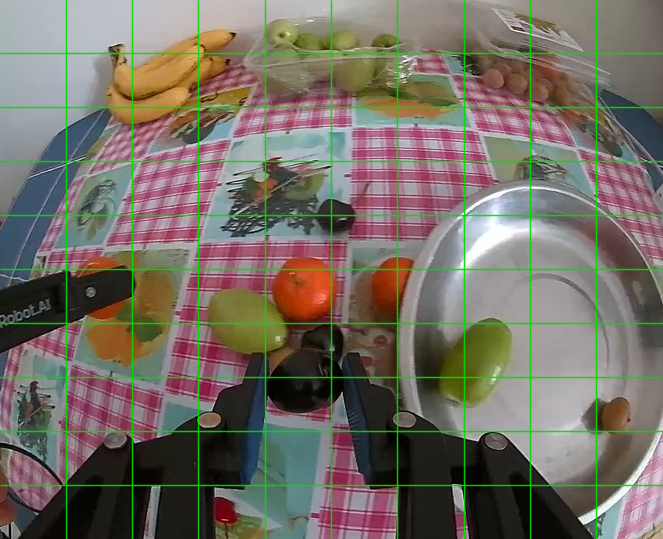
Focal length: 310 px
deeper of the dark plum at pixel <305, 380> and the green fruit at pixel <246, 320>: The green fruit.
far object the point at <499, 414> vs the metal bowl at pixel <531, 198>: The metal bowl at pixel <531, 198>.
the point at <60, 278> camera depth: 8.0 centimeters.
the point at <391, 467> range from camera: 6.5 centimeters.
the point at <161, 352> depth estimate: 20.6 centimeters.
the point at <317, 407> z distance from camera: 11.2 centimeters.
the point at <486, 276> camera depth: 19.8 centimeters.
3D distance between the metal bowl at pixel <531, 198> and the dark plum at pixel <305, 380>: 20.0 centimeters.
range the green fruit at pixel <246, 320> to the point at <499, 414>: 17.0 centimeters.
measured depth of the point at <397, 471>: 6.5 centimeters.
